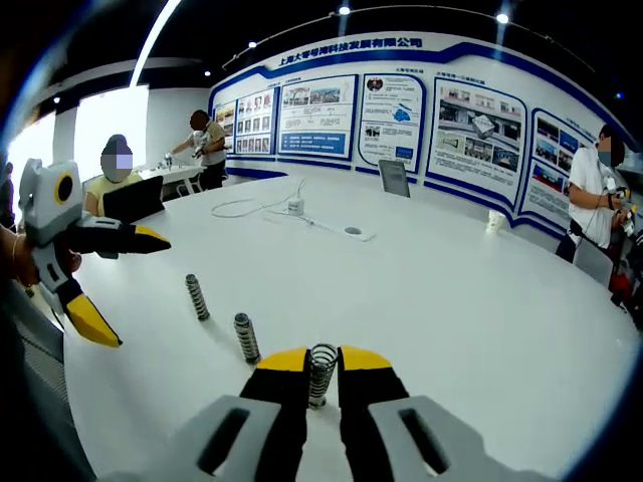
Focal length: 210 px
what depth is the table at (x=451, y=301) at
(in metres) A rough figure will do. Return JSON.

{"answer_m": 0.3}

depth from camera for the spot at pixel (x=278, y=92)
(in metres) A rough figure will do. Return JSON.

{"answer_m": 2.4}

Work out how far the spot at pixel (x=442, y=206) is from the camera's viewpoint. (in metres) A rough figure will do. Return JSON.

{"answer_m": 1.8}

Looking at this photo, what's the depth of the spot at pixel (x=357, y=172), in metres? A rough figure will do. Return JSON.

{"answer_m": 2.2}

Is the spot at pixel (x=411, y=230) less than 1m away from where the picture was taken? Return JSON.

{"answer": true}

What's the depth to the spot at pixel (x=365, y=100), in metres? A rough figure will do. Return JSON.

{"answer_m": 1.8}

